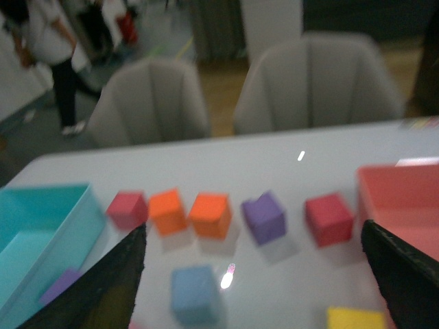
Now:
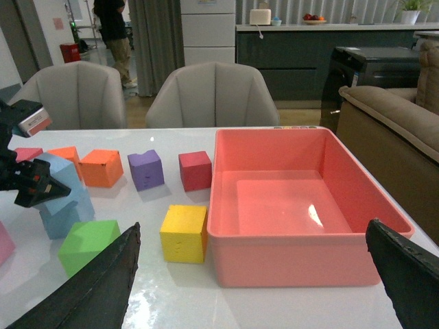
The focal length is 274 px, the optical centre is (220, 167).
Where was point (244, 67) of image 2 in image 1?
[348, 41]
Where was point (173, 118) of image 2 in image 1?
[263, 118]
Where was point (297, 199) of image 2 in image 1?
out of view
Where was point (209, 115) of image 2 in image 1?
[304, 107]
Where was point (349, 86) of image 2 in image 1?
out of view
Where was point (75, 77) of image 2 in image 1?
[148, 80]
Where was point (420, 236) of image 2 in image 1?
out of view
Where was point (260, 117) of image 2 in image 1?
[374, 105]
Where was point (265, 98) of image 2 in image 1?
[381, 80]
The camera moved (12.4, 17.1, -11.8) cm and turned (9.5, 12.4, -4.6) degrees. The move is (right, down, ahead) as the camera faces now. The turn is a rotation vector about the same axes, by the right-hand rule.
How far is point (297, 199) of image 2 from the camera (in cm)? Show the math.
Same point in image 1: out of view, so can't triangulate
Depth by eye: about 54.2 cm
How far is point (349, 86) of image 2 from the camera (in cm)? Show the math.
Same point in image 1: out of view, so can't triangulate
Depth by eye: about 186.3 cm
